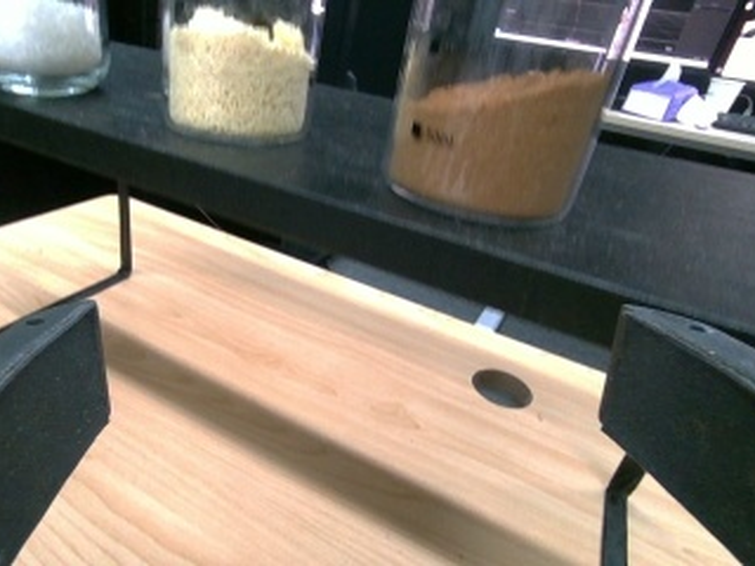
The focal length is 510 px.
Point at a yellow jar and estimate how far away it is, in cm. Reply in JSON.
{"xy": [237, 71], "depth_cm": 17.2}
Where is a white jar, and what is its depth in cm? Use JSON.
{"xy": [34, 38], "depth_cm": 20.3}
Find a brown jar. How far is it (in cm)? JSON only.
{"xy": [496, 133], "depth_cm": 12.9}
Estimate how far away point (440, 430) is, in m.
0.377
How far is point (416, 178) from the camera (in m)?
0.146
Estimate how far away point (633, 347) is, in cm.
8.3
